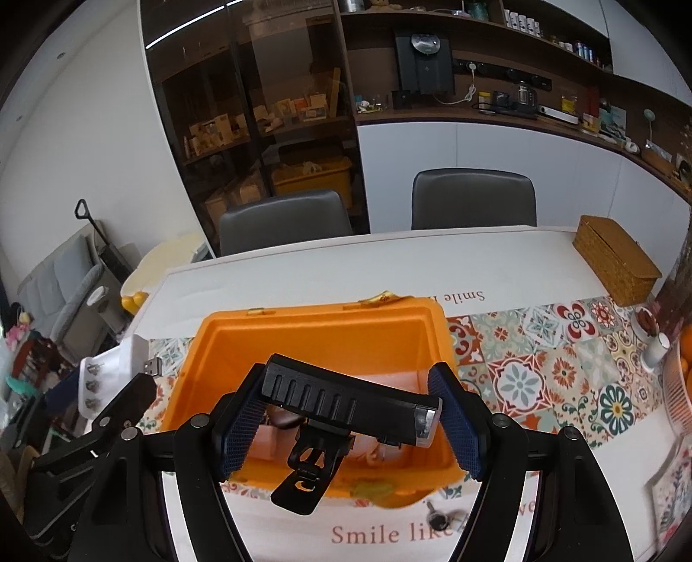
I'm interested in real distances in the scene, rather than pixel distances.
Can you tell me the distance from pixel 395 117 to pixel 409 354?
0.893m

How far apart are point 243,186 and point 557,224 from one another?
1666 mm

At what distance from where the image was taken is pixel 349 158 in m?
1.208

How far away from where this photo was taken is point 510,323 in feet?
1.354

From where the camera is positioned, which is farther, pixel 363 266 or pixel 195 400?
pixel 363 266

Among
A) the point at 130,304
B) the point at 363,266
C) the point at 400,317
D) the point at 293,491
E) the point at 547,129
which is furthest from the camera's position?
the point at 130,304

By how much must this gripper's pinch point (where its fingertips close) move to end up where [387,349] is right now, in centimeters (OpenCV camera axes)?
(4.5, 2.8, 19.9)

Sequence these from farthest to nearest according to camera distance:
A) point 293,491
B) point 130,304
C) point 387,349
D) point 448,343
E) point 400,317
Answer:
point 130,304, point 387,349, point 400,317, point 448,343, point 293,491

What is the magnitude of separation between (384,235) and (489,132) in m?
0.723

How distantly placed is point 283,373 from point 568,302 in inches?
22.60

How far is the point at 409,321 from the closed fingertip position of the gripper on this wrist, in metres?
0.174

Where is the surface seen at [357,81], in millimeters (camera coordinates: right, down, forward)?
(34, -1058, 983)

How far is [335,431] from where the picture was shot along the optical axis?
0.090 m

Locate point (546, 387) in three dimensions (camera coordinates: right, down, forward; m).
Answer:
(0.301, 0.137, 0.311)

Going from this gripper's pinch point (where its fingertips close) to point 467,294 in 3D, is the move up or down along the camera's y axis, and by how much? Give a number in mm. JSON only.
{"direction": "up", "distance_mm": 43}

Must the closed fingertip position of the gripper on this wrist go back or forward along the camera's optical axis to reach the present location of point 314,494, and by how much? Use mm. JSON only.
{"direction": "back", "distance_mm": 47}

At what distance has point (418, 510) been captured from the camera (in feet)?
0.778

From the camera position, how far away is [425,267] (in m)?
0.552

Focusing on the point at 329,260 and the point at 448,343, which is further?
the point at 329,260

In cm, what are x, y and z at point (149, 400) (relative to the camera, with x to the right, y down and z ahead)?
(-11.4, 5.8, 11.2)

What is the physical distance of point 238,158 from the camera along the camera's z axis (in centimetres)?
115.8

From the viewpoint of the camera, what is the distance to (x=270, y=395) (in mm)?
91

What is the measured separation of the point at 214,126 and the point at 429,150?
986mm

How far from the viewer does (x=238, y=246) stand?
2.335 ft

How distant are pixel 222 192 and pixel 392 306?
4.216 ft

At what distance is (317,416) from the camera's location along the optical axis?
3.54 inches

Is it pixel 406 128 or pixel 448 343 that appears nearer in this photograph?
pixel 448 343
